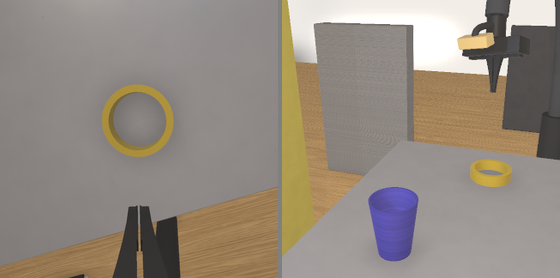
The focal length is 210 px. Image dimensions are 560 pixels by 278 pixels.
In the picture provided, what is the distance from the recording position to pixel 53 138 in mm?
319

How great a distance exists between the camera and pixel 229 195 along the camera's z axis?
0.29 meters

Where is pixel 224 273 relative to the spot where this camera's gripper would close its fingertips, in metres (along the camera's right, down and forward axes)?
(0.397, 0.586, 0.861)

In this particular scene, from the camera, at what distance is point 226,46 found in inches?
10.36

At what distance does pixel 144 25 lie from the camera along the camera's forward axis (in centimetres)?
27.3

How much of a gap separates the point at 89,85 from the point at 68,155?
0.11 metres

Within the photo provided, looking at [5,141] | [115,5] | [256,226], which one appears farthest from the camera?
[256,226]

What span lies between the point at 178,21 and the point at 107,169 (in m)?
0.22

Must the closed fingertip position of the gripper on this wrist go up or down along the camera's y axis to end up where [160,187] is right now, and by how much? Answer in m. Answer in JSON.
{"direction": "down", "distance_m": 0.033}

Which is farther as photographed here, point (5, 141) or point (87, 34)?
point (5, 141)

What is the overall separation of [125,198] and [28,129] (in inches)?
7.22

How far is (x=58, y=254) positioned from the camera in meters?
1.09

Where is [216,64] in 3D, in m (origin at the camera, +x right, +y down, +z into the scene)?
(0.099, -0.095, 0.269)

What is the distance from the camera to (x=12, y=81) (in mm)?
313

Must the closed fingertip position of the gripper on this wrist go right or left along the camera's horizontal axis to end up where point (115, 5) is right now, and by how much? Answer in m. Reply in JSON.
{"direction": "left", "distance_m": 0.031}

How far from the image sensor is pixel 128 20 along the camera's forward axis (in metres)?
0.27

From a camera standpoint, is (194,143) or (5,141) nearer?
(194,143)

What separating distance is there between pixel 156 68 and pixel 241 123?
134 mm

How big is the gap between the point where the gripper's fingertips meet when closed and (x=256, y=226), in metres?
1.01

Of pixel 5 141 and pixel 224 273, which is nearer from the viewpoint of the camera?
pixel 5 141

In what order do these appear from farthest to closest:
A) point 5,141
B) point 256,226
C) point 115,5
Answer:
point 256,226
point 5,141
point 115,5

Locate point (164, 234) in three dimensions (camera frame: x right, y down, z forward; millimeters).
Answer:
(98, 358, 786)

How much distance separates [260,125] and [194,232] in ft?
2.69

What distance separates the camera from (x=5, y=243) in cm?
36.7

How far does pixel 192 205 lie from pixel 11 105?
31.0 cm

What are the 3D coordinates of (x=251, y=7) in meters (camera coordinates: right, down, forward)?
(0.135, -0.158, 0.252)

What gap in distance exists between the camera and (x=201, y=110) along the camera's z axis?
0.921ft
